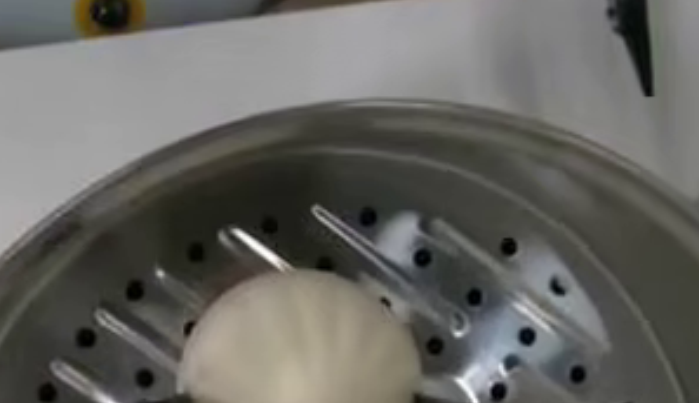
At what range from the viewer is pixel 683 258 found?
0.245 metres

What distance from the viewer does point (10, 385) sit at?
245 millimetres

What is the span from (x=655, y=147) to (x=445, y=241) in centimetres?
24.9

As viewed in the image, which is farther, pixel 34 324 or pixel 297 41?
pixel 297 41

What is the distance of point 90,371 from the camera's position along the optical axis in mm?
256

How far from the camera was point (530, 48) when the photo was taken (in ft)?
1.532

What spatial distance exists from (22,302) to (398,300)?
0.131 metres

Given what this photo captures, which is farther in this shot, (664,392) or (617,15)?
(617,15)

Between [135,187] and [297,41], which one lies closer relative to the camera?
[135,187]

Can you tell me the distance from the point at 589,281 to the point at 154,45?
253mm

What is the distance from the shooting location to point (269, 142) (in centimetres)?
21.3

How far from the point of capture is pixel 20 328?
239mm

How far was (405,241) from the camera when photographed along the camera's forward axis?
0.284 m

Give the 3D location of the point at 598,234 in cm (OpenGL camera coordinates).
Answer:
(8.7, -1.2, -28.1)

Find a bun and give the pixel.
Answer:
[300, 375]

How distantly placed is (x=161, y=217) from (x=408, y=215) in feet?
0.292

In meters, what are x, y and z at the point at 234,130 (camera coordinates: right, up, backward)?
(-0.031, 0.018, -0.202)

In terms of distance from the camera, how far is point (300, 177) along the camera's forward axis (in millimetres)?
274
